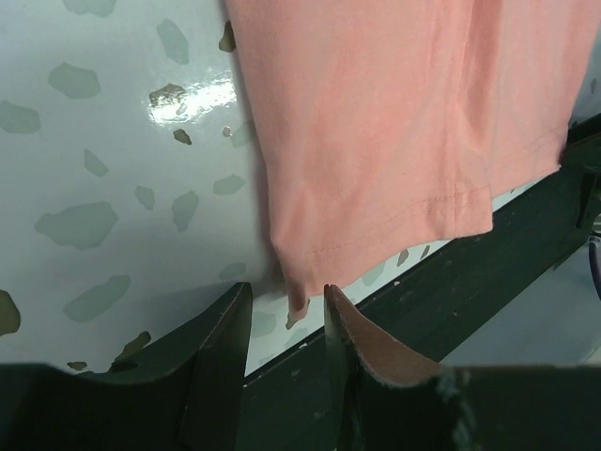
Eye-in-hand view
**Question:** Estimate the distance between the camera and pixel [34, 313]. Tell me briefly.
**Answer:** Maybe 108 millimetres.

**Question:** Measure the straight-line distance from pixel [511, 55] to pixel [34, 313]. Tell me briefly.
**Answer:** Estimated: 228 millimetres.

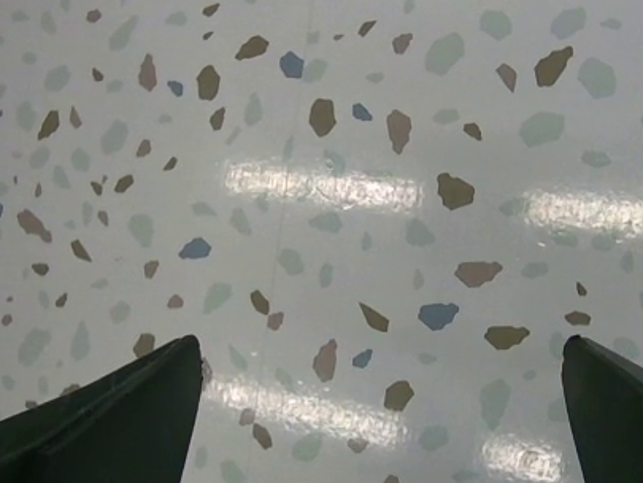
**Question:** Estimate the distance between the camera and pixel [108, 202]. Tell me briefly.
**Answer:** Maybe 365 millimetres.

**Question:** Measure the straight-line distance from pixel [345, 340] to pixel [619, 255]. Tell me briefly.
**Answer:** Estimated: 130 millimetres.

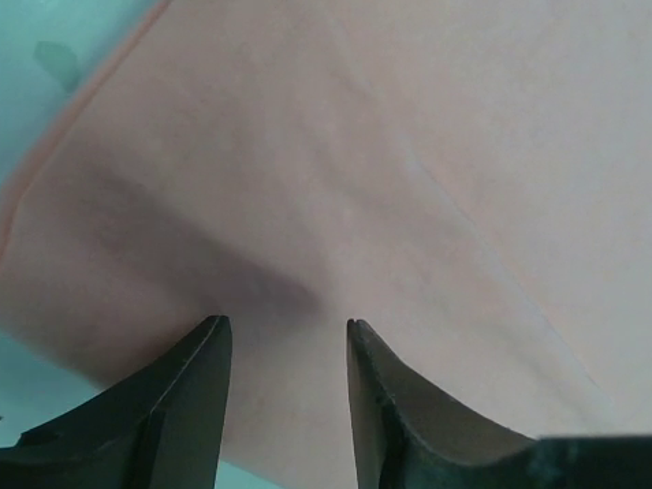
**Question:** Estimate the distance between the camera and pixel [149, 23]. Tell me briefly.
**Answer:** Maybe 123 millimetres.

**Question:** Measure the straight-line distance from pixel [398, 85] to pixel [149, 23]. Tell me briefly.
**Answer:** Estimated: 71 millimetres.

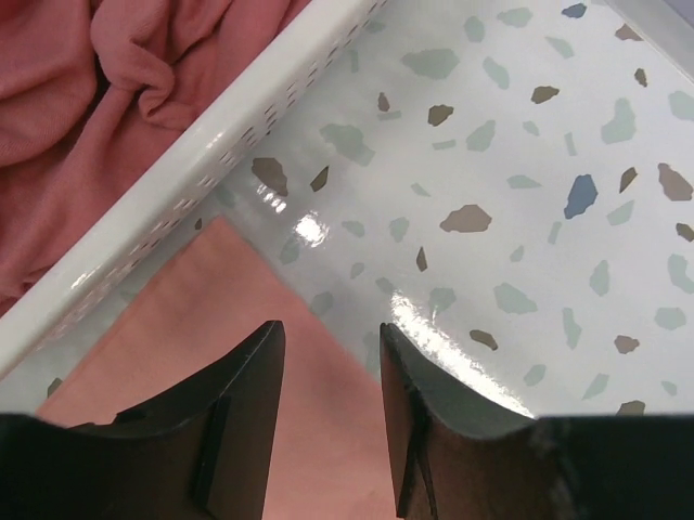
**Question:** Estimate the distance between the camera and pixel [161, 334]. Tell me briefly.
**Answer:** Maybe 187 millimetres.

**Question:** Measure the straight-line distance from pixel [261, 408] to pixel [330, 27]. Tell me briefly.
**Answer:** Estimated: 96 millimetres.

